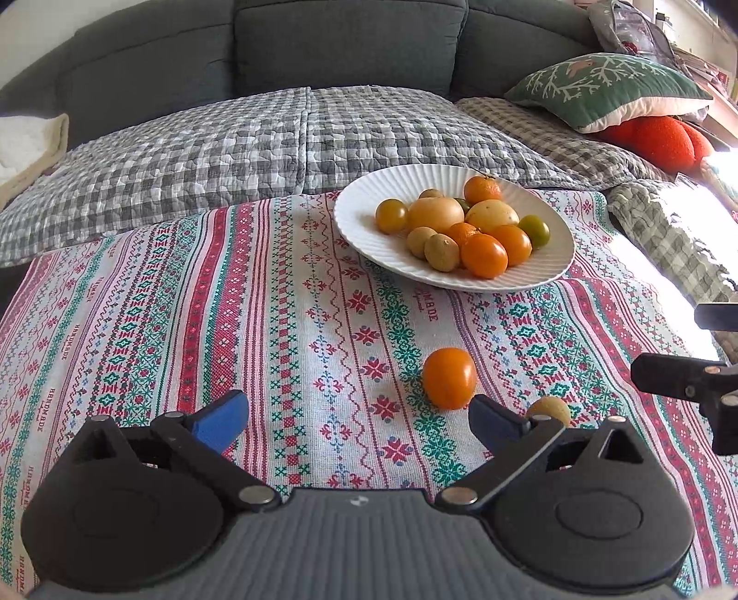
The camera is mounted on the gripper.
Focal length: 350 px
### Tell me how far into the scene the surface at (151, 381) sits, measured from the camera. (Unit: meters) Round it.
Looks like 0.20 m.

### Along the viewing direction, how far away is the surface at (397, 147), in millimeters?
It's roughly 380 mm from the lens.

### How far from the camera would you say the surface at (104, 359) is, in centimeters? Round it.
I'd estimate 21 cm.

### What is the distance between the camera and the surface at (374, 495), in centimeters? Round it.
It's roughly 6 cm from the lens.

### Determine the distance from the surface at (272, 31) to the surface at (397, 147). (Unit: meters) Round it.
Approximately 0.61 m.

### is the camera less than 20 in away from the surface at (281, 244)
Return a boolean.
True

